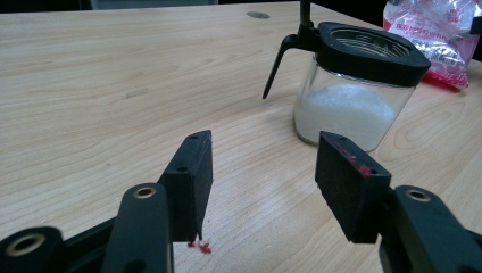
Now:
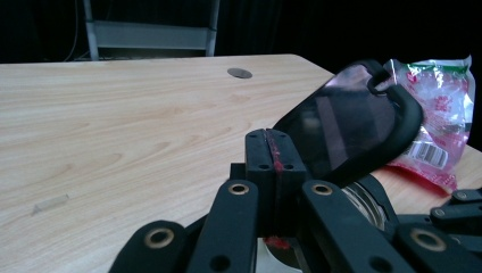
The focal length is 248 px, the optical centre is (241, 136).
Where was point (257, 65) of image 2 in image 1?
[272, 9]
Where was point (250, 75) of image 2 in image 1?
[268, 16]
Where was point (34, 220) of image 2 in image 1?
[129, 101]
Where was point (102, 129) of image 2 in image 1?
[155, 51]
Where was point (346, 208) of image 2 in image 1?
on the gripper
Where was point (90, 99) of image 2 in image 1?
[136, 33]
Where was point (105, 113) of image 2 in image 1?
[152, 41]
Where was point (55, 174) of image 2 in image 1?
[131, 77]
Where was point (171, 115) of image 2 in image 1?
[208, 42]
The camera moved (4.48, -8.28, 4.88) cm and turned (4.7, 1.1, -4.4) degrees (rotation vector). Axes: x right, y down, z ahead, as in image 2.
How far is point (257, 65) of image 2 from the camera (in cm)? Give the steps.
Same point in image 1: (272, 9)
Lens distortion: small
Without the rotation = (272, 9) rotated by (-4.7, -1.1, 4.4) degrees = (275, 36)
Shift in y = 36 − 65 = -29 px
Pixels from centre = 36 − 136 = -100 px
Depth = (focal length × move down − pixels from centre × move ahead) ÷ shift = (248 × (-8.28) − (-100) × 4.88) ÷ (-29) = (-2053.44 − (-488)) ÷ (-29) = -1565.44 ÷ (-29) = 54.0 cm
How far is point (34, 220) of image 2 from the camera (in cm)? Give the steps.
Same point in image 1: (129, 101)
Lens distortion: small
Without the rotation = (129, 101) rotated by (-4.7, -1.1, 4.4) degrees = (127, 113)
Shift in y = 113 − 220 = -107 px
Pixels from centre = 113 − 136 = -23 px
Depth = (focal length × move down − pixels from centre × move ahead) ÷ shift = (248 × (-8.28) − (-23) × 4.88) ÷ (-107) = (-2053.44 − (-112.24)) ÷ (-107) = -1941.2 ÷ (-107) = 18.1 cm
